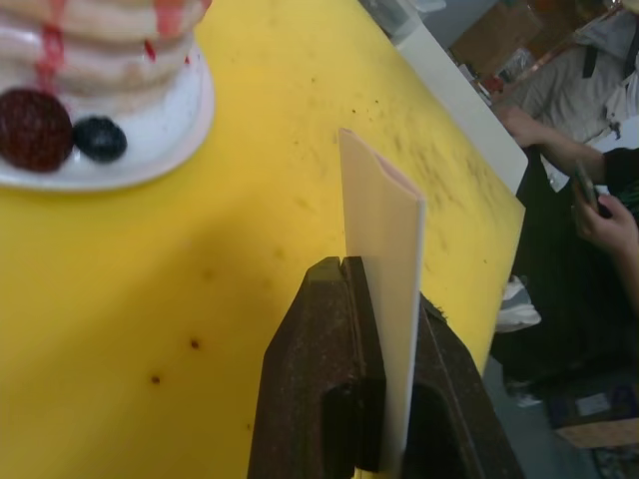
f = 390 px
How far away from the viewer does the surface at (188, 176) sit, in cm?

14.1

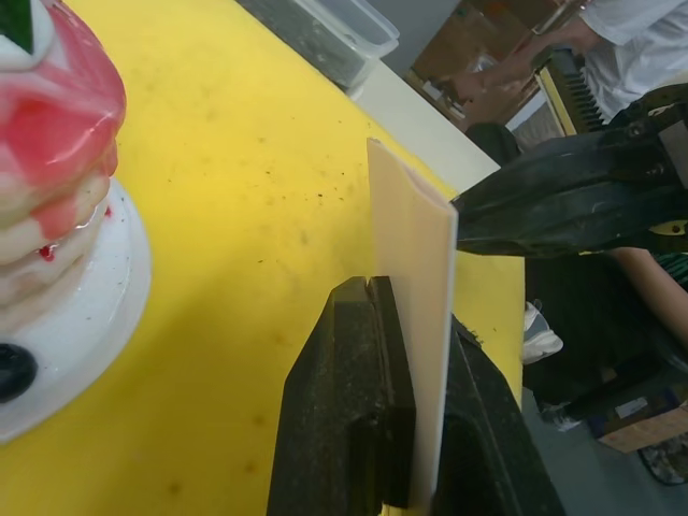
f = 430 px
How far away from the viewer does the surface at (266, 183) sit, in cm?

21.6

